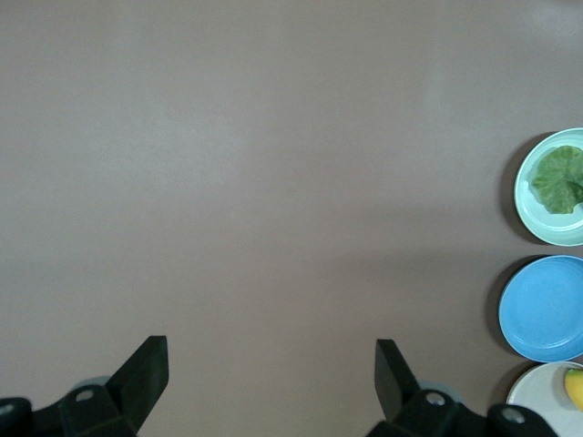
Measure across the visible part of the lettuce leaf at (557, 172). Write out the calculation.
Actual span ≈ 11.0 cm
Edges: (557, 148), (557, 213)
Apparent span = 213 - 148 = 65 px
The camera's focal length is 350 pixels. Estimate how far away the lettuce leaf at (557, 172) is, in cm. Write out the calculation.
Distance = focal length × actual span / apparent span = 350 × 11.0 / 65 = 59.2 cm
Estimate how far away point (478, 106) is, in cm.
59.5
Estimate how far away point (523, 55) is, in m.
0.586
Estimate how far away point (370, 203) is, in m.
0.612
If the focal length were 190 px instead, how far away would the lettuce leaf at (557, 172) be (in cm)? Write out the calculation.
Distance = focal length × actual span / apparent span = 190 × 11.0 / 65 = 32.2 cm
